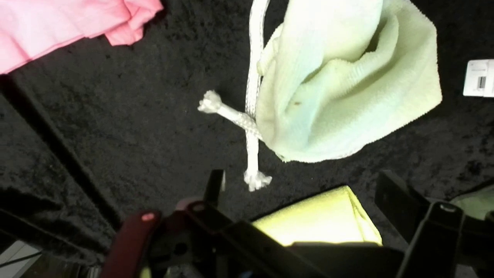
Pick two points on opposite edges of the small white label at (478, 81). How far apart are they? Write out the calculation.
Real size ≈ 3.3 cm
Opposite edges: (478, 60), (478, 96)
Size in the image = 96 - 60 = 36 px
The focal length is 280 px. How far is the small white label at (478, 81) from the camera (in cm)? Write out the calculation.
Distance = focal length · real size / size in the image = 280 · 3.3 / 36 = 25.7 cm
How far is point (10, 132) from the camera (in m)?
0.35
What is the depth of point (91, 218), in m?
0.40
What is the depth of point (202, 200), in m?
0.12
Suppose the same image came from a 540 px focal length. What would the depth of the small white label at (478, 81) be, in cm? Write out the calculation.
Distance = focal length · real size / size in the image = 540 · 3.3 / 36 = 49.5 cm
